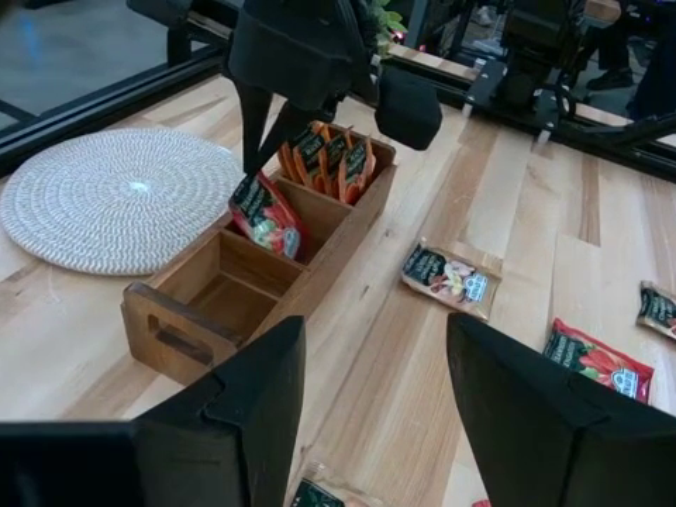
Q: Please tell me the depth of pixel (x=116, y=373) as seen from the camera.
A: 26.5 cm
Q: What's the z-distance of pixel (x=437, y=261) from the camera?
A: 38.7 cm
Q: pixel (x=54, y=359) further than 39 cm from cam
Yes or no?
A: no
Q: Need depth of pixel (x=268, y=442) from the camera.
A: 7.2 cm
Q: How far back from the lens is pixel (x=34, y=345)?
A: 26.9 cm
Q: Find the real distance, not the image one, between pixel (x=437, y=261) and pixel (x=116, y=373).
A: 25.4 cm
